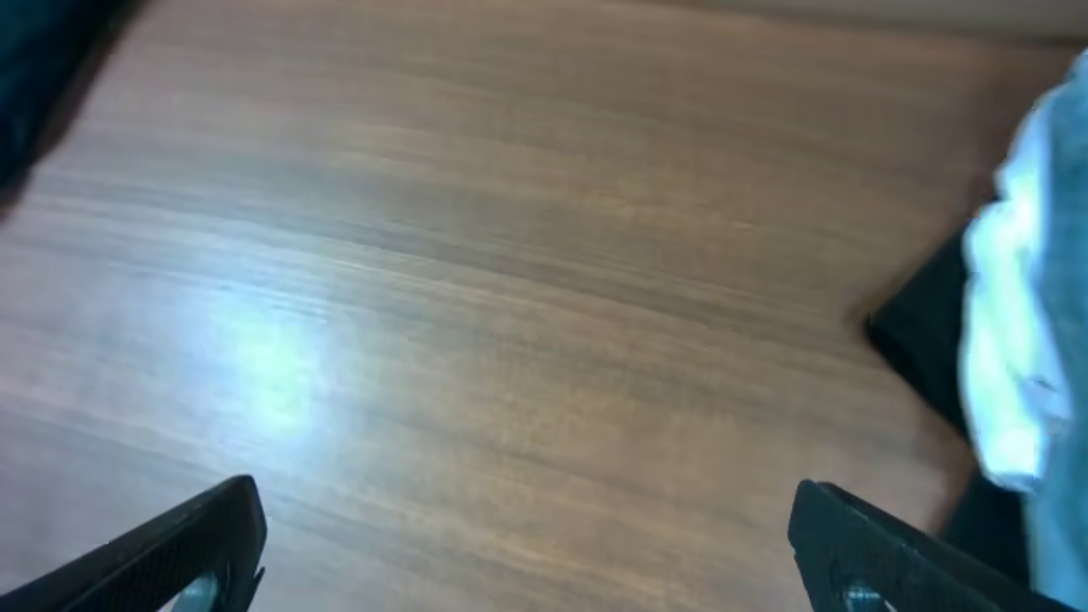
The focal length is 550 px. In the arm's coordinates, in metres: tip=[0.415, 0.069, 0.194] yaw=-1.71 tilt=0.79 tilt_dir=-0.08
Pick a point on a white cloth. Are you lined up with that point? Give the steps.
White cloth: at (1020, 306)
Going straight down, the gripper lands at: (564, 512)
Error right in the picture ≈ 0.232 m
Error up in the picture ≈ 0.097 m
Picture right, in the arm's axes = (cos(yaw), sin(yaw)) = (cos(-1.71), sin(-1.71)) = (-0.139, -0.990)
Picture up, in the arm's axes = (-sin(yaw), cos(yaw)) = (0.990, -0.139)
Move = error right × picture right + error up × picture up = 0.232 × (-0.139, -0.990) + 0.097 × (0.990, -0.139) = (0.064, -0.243) m
Goal = tip + move = (0.415, 0.069) + (0.064, -0.243) = (0.479, -0.174) m
Length of the move = √(0.064² + (-0.243)²) = 0.251 m
Lined up (within 0.02 m)? 0.251 ≥ 0.02, so no
